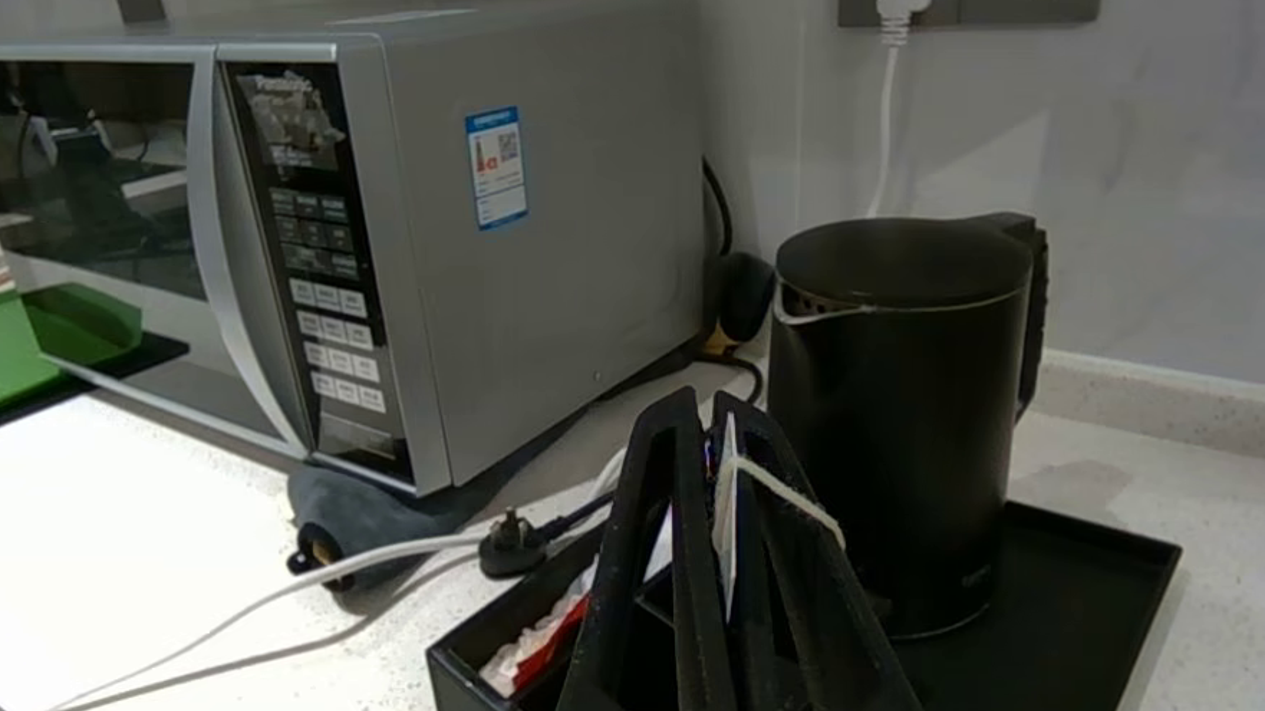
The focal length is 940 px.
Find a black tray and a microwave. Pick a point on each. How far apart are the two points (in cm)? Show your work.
Black tray: at (1015, 678), depth ≈ 44.0 cm
Microwave: at (376, 190), depth ≈ 48.1 cm
Gap in the image plane ≈ 39.5 cm
Depth gap = 48.1 − 44.0 = 4.1 cm
Straight-line distance = √(gap in the image plane² + depth gap²) = √(39.5² + 4.1²) = 39.7 cm
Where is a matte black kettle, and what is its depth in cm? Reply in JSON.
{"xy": [906, 341], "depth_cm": 39.9}
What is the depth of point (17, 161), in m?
0.677
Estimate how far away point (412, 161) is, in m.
0.491
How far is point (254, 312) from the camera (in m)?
0.562
